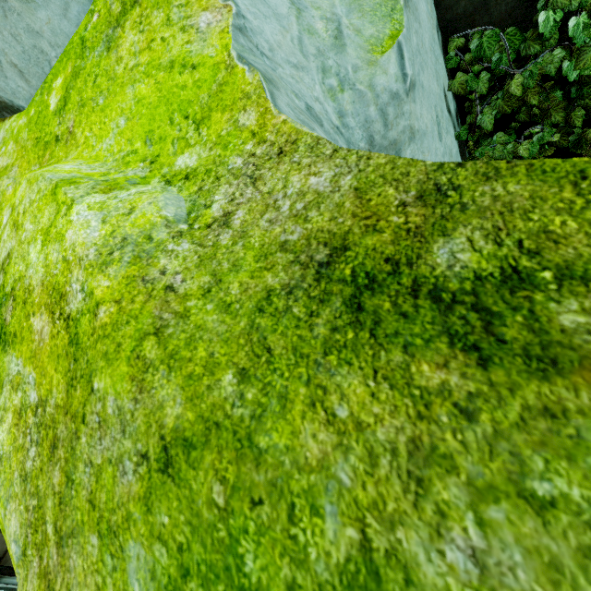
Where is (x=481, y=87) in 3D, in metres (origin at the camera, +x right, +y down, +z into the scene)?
(1.60, -1.79, 2.55)

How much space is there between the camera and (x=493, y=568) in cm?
38

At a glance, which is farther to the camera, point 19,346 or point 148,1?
point 148,1

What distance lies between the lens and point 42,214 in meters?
1.22

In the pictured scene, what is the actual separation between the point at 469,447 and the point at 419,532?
14 cm

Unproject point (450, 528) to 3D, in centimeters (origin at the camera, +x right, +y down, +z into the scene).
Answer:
(21, 32, 40)

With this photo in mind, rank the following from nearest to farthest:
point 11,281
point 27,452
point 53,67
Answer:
1. point 27,452
2. point 11,281
3. point 53,67

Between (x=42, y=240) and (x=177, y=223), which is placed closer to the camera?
(x=177, y=223)

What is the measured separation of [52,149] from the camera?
1.98 m

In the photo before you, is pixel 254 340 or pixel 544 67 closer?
pixel 254 340

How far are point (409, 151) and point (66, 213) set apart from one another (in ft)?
6.62

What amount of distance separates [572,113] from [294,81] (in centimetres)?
277

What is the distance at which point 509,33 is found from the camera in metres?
2.28

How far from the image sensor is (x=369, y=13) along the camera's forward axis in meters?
1.85

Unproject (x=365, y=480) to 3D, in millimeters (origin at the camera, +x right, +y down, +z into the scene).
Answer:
(107, 285, 454)

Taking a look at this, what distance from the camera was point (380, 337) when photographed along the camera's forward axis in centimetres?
53

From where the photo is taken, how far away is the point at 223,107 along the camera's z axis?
1.23 m

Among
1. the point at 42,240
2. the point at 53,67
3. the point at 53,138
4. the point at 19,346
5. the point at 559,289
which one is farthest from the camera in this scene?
the point at 53,67

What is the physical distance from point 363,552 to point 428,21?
3330mm

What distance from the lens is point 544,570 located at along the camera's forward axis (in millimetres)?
364

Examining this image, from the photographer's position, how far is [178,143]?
132 centimetres

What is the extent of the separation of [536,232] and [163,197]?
1.07 meters

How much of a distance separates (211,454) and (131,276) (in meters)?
0.57
